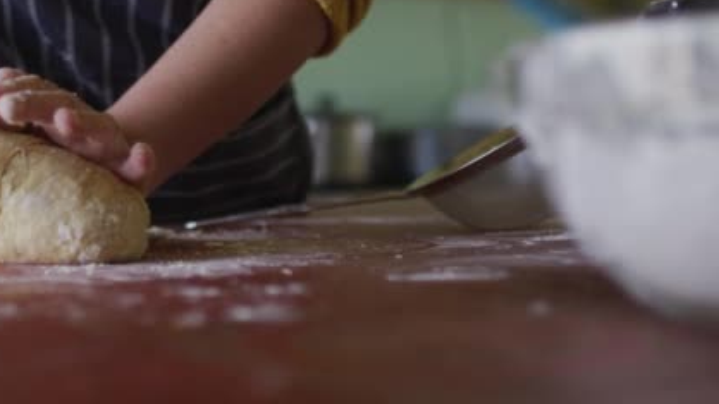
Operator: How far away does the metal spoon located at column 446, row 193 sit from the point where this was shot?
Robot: Looks like 55.0 in.
